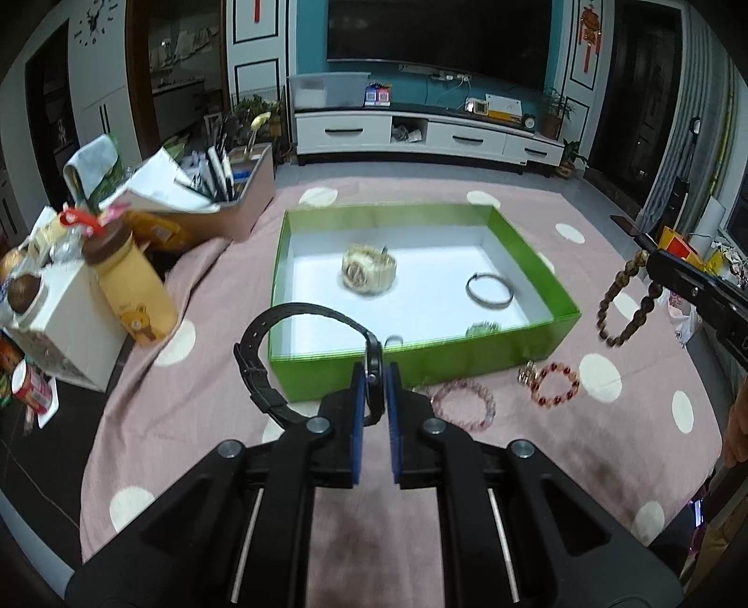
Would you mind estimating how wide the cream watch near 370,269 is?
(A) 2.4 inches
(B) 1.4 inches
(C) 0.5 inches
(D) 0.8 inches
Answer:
A
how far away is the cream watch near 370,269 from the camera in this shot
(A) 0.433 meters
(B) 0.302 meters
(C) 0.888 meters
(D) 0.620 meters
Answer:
B
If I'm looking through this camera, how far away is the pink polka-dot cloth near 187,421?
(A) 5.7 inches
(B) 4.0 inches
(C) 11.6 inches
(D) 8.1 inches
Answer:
D
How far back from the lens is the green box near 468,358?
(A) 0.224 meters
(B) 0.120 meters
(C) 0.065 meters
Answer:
A
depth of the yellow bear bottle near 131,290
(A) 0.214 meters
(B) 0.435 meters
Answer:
A
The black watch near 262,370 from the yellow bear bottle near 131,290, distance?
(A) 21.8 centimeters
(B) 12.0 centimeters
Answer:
A
